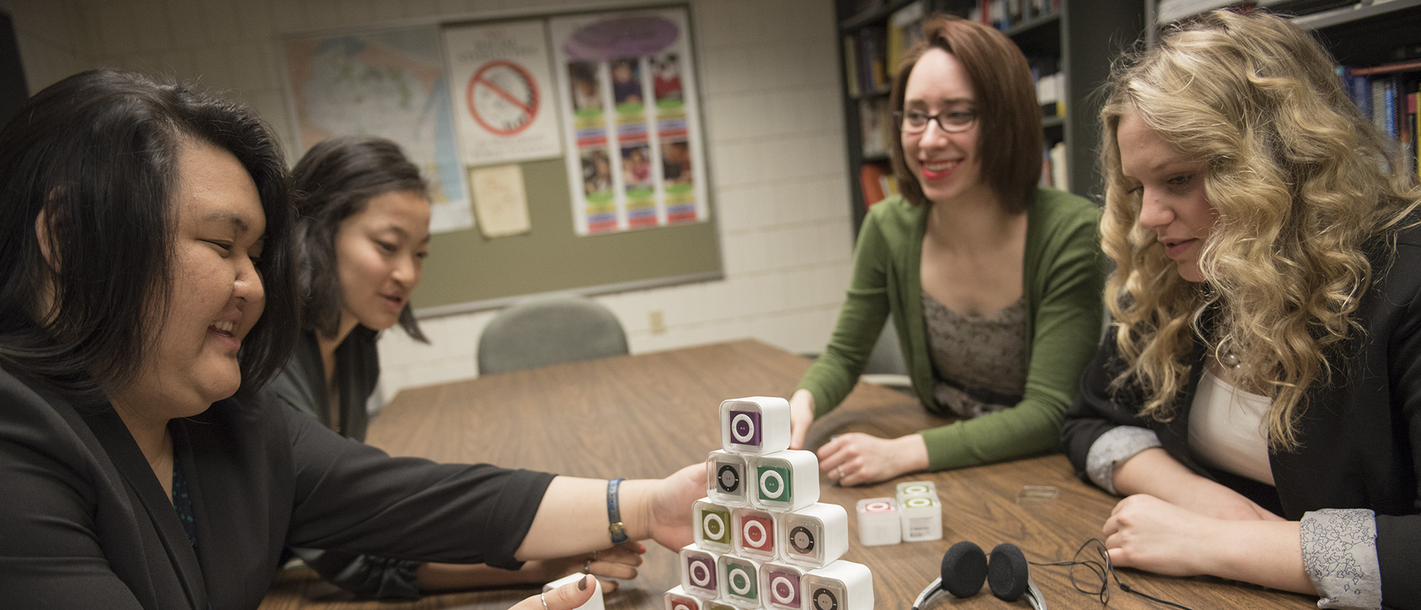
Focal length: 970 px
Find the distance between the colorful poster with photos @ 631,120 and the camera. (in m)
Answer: 2.94 m
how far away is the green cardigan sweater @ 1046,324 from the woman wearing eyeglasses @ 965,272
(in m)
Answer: 0.16 m
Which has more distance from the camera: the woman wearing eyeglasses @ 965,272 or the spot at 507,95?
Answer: the spot at 507,95
